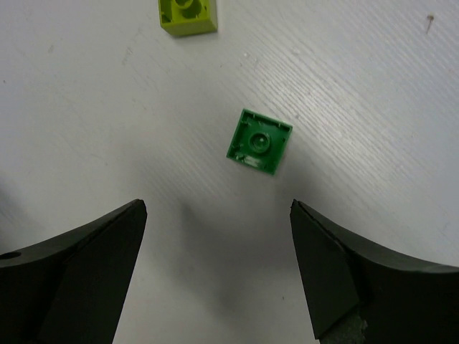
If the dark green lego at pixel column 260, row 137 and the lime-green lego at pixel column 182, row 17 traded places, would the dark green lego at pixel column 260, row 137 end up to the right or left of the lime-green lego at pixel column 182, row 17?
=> left
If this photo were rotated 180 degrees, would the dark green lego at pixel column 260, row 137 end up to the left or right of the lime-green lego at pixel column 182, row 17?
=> left
